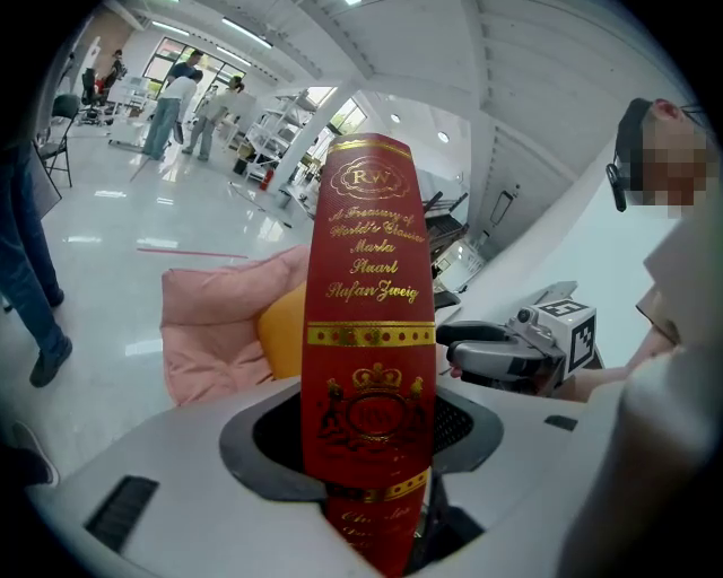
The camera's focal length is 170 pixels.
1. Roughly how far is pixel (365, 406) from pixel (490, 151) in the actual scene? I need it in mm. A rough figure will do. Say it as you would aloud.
three thousand one hundred seventy-five millimetres
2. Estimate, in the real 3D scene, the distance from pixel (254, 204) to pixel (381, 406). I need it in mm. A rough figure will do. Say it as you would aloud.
three thousand twenty millimetres
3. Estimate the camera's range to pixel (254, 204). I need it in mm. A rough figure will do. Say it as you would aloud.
two thousand two hundred two millimetres
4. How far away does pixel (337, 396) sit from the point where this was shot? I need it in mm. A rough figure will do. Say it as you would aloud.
sixty-six millimetres
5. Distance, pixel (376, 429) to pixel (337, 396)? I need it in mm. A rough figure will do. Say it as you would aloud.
twenty-four millimetres
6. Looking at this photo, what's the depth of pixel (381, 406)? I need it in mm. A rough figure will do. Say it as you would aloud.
sixty-five millimetres
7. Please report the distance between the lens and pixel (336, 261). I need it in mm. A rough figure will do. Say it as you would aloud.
seventy-seven millimetres
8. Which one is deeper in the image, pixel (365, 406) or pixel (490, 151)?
pixel (490, 151)
